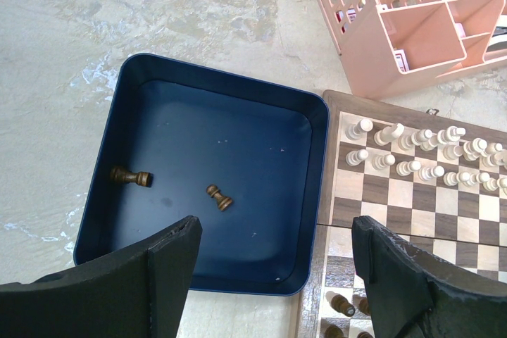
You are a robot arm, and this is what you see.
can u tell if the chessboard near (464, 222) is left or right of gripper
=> Right
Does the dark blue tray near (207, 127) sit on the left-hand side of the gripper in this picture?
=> Yes
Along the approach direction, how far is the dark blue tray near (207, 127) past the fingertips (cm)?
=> 15.9 cm
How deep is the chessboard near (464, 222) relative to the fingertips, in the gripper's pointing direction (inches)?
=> 4.3 in
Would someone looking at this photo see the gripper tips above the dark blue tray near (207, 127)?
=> No
